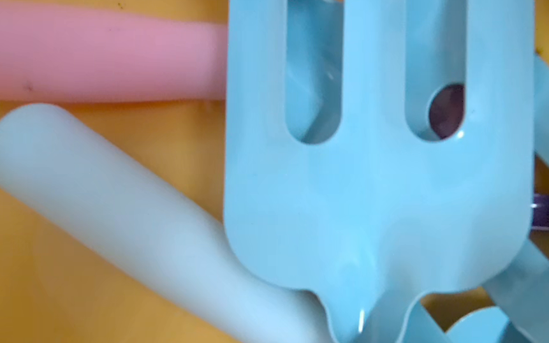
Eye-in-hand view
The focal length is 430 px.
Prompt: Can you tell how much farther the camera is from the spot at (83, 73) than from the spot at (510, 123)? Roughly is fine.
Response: 41 mm.

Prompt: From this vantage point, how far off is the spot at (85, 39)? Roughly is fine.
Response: 119 mm.

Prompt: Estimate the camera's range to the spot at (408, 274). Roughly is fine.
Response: 80 mm.

